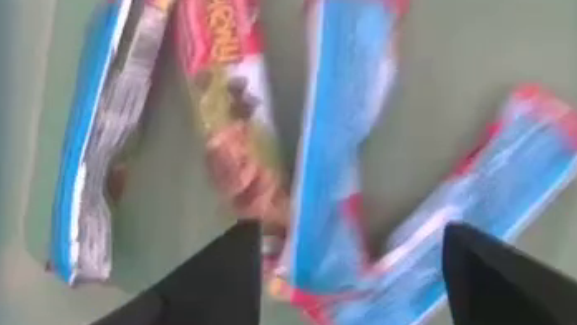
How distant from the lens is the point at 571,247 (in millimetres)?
203

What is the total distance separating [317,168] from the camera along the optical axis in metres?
0.19

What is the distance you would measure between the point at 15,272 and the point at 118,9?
0.13 meters

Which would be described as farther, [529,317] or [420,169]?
[420,169]

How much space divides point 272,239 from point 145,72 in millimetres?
78

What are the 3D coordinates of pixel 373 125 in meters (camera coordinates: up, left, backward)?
(0.015, -0.034, -0.209)

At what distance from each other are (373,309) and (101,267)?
0.10m

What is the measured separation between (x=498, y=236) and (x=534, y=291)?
105 millimetres

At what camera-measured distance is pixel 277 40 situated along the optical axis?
0.694 feet

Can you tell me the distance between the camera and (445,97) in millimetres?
203

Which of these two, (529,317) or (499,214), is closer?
(529,317)

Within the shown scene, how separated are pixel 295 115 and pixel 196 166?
0.156 feet

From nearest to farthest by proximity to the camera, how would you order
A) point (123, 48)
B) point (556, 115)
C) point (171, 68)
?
point (556, 115), point (123, 48), point (171, 68)

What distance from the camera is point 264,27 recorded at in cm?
21.1

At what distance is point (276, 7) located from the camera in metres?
0.21

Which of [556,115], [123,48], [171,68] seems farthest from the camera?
[171,68]

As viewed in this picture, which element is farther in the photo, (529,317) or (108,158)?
(108,158)

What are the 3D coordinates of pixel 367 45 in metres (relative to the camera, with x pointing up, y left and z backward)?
(0.040, -0.027, -0.182)

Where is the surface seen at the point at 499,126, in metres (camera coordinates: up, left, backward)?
(0.012, -0.072, -0.179)

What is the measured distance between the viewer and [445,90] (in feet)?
0.67

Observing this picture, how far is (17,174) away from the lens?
23.4 centimetres

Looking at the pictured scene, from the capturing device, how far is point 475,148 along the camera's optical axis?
0.663 ft
